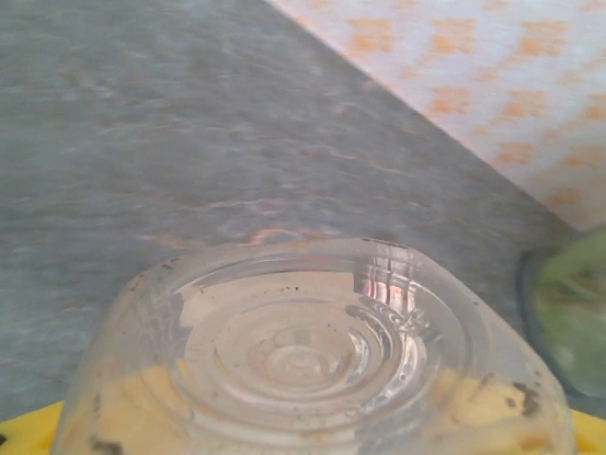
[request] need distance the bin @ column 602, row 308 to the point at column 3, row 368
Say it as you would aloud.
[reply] fifty-seven centimetres
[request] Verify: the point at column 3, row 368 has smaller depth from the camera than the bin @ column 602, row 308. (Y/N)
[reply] Y
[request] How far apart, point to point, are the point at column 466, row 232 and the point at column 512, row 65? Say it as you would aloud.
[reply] twenty-one centimetres
